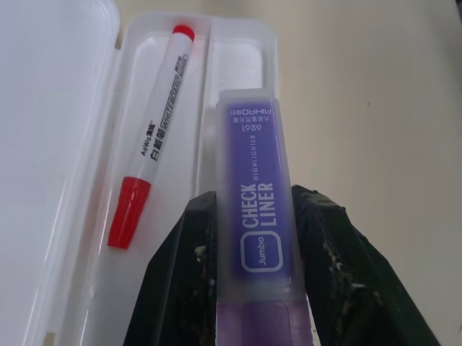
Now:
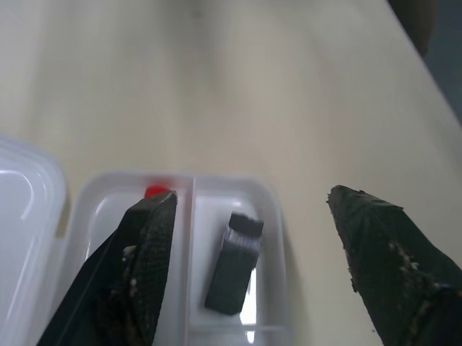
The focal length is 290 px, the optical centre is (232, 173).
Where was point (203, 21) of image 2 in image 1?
out of view
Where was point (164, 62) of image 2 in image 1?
out of view
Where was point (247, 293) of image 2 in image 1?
hidden
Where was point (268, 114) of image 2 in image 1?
out of view
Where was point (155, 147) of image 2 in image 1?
out of view
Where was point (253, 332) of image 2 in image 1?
hidden
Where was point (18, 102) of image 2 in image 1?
out of view
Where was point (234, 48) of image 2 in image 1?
out of view
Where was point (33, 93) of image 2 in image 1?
out of view
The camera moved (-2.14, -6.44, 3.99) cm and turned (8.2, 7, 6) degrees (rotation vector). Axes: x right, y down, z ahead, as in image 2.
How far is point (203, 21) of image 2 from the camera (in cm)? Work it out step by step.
In image 1: out of view, so can't triangulate
Estimated depth ~ 24.0 cm
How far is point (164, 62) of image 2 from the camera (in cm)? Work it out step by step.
In image 1: out of view, so can't triangulate
Estimated depth ~ 21.3 cm
